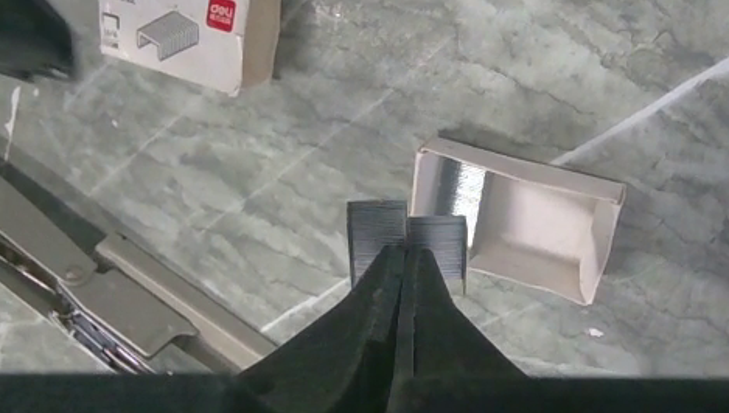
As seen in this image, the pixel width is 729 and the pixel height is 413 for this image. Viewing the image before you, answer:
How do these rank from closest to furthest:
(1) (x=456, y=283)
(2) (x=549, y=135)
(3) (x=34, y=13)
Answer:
(3) (x=34, y=13) → (1) (x=456, y=283) → (2) (x=549, y=135)

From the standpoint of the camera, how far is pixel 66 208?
0.273m

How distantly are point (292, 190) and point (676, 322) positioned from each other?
121 mm

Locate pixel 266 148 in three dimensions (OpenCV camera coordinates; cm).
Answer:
(-3.0, -1.9, 21.7)

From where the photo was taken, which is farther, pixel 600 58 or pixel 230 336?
pixel 230 336

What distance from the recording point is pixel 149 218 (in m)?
0.254

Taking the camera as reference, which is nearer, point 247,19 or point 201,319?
point 247,19

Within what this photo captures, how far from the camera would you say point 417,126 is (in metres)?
0.189

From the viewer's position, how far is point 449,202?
7.24 inches

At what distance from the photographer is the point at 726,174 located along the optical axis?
15.5 centimetres

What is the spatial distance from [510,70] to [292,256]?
3.94 inches

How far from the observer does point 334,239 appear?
0.219 meters

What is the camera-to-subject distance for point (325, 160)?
0.682 ft

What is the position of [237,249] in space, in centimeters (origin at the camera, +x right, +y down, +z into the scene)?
(-4.3, 1.5, 24.0)

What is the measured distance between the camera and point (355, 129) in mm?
199

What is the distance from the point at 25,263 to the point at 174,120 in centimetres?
7.9

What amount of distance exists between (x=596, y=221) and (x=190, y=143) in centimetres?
13.5

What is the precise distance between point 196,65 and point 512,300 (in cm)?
11.3

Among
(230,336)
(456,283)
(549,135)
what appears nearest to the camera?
(456,283)

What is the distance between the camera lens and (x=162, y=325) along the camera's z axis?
9.85 inches

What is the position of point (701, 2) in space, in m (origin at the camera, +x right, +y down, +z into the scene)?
(0.076, -0.046, 0.143)

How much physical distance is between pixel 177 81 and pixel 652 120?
14.6 centimetres

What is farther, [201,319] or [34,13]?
[201,319]
